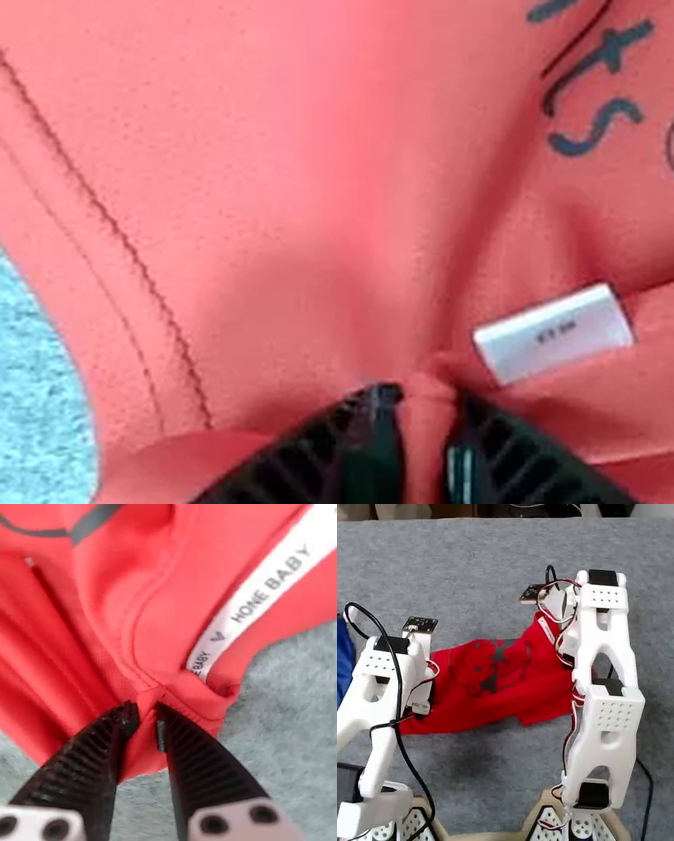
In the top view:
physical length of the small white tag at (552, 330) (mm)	20
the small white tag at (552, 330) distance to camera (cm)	15
